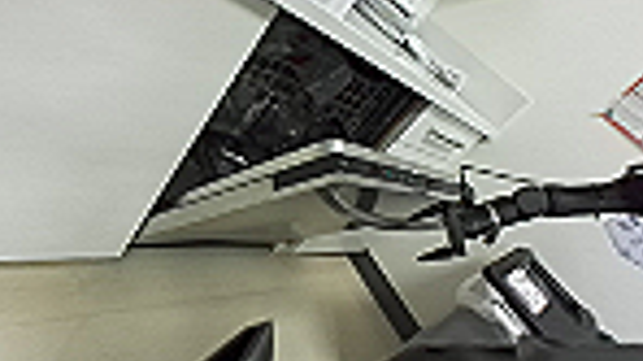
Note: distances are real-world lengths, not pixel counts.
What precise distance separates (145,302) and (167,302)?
0.063 metres

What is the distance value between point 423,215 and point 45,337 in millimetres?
861

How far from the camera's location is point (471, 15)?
1606mm

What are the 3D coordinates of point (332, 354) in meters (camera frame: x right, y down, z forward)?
(0.038, 0.608, 1.390)

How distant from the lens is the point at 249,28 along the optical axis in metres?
0.565

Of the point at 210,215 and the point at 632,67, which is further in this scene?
the point at 632,67

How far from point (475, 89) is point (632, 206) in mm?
939

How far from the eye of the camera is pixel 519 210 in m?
0.791

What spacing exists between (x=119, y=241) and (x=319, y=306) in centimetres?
89.7

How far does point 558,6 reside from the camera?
142.3cm

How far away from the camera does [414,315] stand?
66.67 inches

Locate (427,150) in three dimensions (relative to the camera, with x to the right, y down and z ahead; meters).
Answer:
(0.355, -0.102, 1.311)

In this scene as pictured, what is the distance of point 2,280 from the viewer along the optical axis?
2.572 feet

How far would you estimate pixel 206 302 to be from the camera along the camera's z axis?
47.20 inches

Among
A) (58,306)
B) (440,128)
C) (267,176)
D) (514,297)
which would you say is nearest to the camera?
(267,176)

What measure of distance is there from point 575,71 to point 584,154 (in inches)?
11.73

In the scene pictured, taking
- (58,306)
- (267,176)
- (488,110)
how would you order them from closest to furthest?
(267,176) → (58,306) → (488,110)

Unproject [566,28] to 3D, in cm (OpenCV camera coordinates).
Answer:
(88.9, -55.2, 140.4)

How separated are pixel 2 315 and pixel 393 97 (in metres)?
1.021

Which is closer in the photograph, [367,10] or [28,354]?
[28,354]

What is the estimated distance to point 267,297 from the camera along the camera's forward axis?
4.523 ft

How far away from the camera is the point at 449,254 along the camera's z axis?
78.4cm

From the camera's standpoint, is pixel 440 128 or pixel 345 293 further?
pixel 345 293
